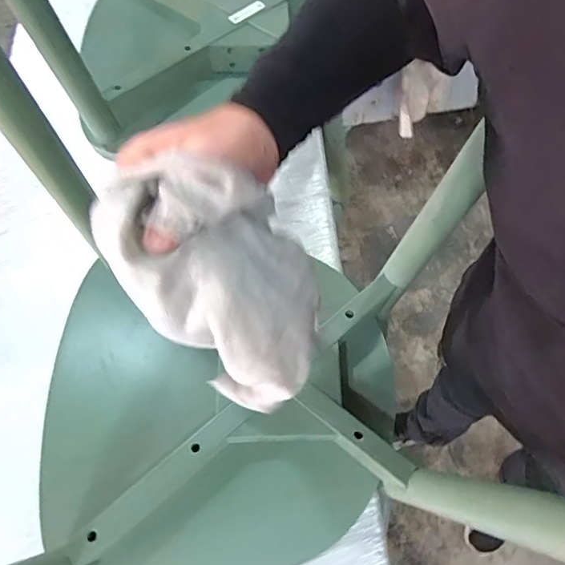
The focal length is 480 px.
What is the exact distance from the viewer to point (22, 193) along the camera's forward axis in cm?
74.2

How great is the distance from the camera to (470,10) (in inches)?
10.33

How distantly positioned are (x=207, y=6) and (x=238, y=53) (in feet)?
0.276

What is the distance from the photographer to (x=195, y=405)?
59.6 centimetres

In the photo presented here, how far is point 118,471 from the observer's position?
541 mm

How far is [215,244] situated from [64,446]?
408 millimetres

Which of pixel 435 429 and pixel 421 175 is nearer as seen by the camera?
pixel 435 429

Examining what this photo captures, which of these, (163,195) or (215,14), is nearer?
(163,195)

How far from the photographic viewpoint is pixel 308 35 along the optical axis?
32.4 cm

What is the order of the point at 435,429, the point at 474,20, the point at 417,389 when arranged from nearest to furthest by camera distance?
the point at 474,20, the point at 435,429, the point at 417,389

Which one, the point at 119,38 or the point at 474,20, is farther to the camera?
the point at 119,38

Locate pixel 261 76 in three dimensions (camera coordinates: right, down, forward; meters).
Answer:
(-0.013, -0.132, 0.314)

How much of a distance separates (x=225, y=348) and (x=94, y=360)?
38.5 cm

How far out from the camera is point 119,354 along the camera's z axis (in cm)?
61.7

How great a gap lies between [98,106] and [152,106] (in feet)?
0.269

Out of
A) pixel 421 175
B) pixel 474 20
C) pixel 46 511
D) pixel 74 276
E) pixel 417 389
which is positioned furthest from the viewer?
pixel 421 175

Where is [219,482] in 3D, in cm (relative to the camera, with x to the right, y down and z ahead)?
(-7.0, 22.6, 54.0)

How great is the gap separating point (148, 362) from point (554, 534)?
48.2 cm

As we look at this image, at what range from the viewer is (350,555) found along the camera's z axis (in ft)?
1.689

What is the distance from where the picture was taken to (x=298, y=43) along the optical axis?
1.057 ft

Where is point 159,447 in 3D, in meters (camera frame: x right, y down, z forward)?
(-0.142, 0.193, 0.564)

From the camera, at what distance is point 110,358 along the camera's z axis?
613mm

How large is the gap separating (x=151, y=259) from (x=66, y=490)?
0.389 metres
